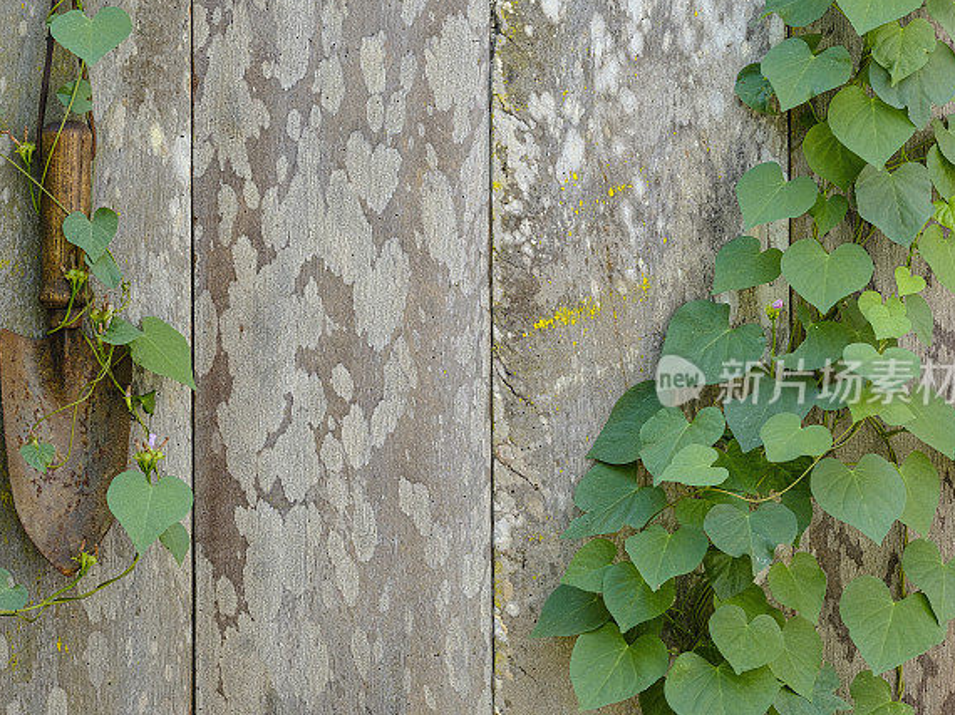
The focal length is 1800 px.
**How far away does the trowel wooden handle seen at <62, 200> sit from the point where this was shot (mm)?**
1064

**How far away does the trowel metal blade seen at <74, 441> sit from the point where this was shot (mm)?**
1087

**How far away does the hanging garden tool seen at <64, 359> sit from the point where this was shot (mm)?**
1089

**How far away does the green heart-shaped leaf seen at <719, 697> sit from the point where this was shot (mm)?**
1033

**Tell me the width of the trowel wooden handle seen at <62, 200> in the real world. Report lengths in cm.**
3.0

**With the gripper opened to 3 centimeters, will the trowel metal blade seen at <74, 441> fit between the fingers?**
no

